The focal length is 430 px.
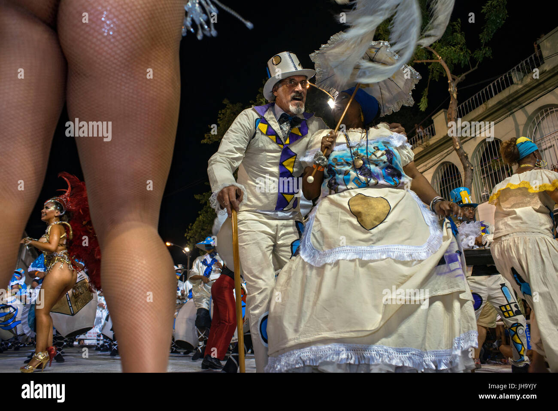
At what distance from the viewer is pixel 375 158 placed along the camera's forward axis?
9.10ft

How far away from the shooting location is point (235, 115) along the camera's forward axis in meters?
14.3

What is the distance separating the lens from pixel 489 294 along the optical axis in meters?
5.00

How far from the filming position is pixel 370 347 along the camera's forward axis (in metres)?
2.16

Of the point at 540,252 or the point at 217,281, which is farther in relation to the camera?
the point at 217,281

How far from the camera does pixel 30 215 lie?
108 cm

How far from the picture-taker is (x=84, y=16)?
0.96 m

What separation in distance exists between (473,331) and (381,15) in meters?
1.89

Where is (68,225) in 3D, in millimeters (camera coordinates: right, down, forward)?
(-2476, 237, 5020)

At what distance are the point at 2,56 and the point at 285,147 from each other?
8.19 feet

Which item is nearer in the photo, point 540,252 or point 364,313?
point 364,313

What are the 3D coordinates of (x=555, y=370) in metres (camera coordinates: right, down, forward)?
(2.09, 1.25, 3.23)

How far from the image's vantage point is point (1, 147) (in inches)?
39.5

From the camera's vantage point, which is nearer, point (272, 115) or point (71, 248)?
point (272, 115)

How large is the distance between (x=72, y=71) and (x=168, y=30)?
0.25 m

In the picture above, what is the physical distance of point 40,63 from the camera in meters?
1.06

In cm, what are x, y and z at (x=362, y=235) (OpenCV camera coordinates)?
(47, 17, 244)

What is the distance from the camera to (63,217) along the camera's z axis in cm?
501

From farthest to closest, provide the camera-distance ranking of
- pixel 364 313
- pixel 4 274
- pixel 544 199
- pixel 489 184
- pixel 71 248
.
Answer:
pixel 489 184, pixel 71 248, pixel 544 199, pixel 364 313, pixel 4 274

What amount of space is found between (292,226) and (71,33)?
2491 millimetres

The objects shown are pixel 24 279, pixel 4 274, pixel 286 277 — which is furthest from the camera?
pixel 24 279

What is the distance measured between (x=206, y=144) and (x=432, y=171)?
9.28 m

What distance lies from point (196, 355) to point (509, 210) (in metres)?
4.63
